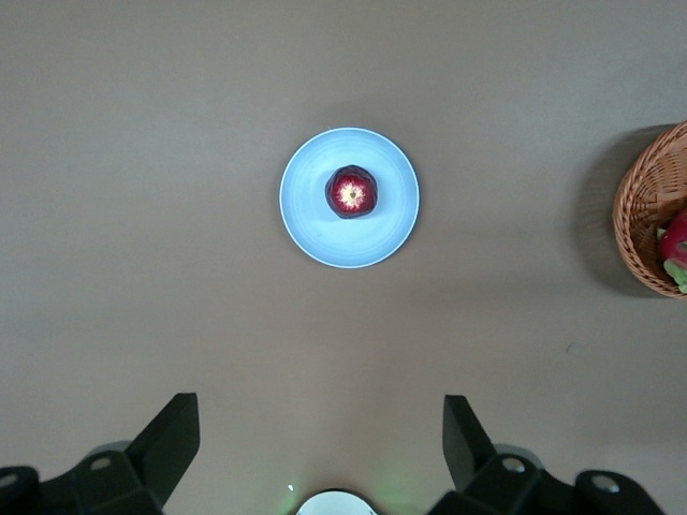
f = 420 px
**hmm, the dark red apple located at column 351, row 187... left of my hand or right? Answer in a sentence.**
To grasp the dark red apple located at column 351, row 187, the jaws have to slide right.

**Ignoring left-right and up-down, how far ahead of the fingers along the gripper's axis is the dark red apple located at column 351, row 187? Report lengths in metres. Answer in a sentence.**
The approach depth from the fingertips to the dark red apple located at column 351, row 187 is about 0.376 metres.

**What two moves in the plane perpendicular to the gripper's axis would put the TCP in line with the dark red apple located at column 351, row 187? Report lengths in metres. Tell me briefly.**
It's 0.016 metres right and 0.125 metres up.

